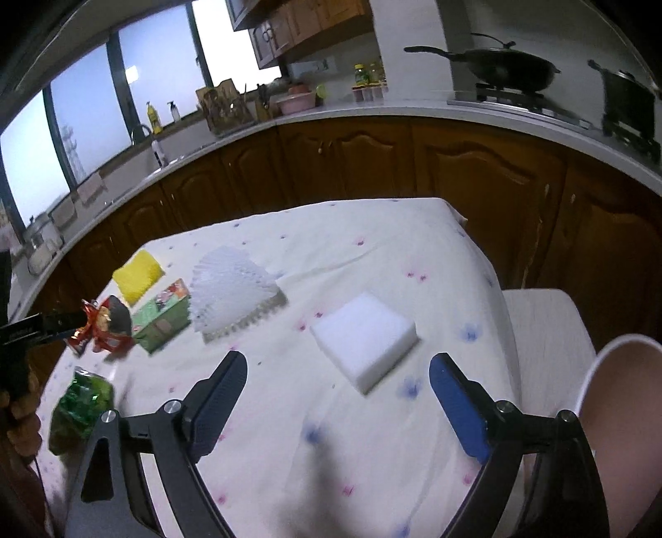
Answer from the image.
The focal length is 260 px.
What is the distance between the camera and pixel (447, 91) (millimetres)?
About 679 millimeters
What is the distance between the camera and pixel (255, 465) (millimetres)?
About 134 millimeters
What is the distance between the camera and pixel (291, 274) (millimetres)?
About 275 millimeters
